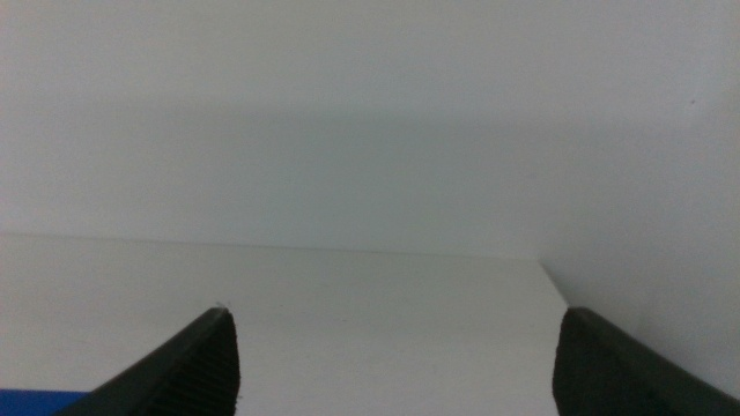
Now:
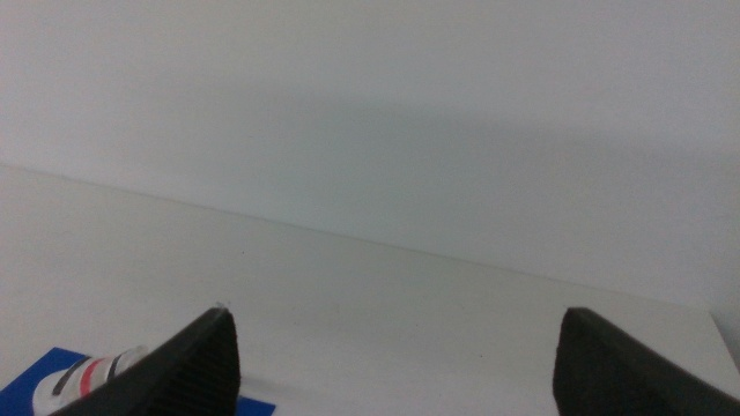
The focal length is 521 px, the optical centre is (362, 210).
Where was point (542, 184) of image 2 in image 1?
[370, 165]
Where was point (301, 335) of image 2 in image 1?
[151, 333]
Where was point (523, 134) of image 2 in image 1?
[344, 121]
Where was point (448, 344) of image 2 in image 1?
[301, 315]
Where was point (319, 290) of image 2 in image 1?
[170, 293]
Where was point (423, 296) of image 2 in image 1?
[277, 282]
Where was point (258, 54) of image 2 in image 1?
[77, 72]
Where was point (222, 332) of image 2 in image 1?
on the gripper
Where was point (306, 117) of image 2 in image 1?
[137, 129]
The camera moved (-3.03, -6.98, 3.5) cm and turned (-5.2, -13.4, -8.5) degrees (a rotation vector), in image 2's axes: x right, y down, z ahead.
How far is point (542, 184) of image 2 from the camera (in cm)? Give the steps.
Match in image 1: (370, 165)
Lens distortion: small
With the camera's turn undone = (370, 165) rotated by (5.2, 13.4, 8.5) degrees = (506, 126)
Shift in y = 126 - 184 = -58 px
Pixels from centre = 126 - 210 = -84 px
Depth = (focal length · move down - pixels from centre · move ahead) / shift = (521 · (-6.98) - (-84) · 3.5) / (-58) = (-3636.58 - (-294)) / (-58) = -3342.58 / (-58) = 57.6 cm
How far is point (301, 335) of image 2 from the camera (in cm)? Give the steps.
Match in image 1: (151, 333)
Lens distortion: small
With the camera's turn undone = (151, 333) rotated by (5.2, 13.4, 8.5) degrees = (273, 256)
Shift in y = 256 - 335 = -79 px
Pixels from centre = 256 - 210 = 46 px
Depth = (focal length · move down - pixels from centre · move ahead) / shift = (521 · (-6.98) - 46 · 3.5) / (-79) = (-3636.58 - 161) / (-79) = -3797.58 / (-79) = 48.1 cm
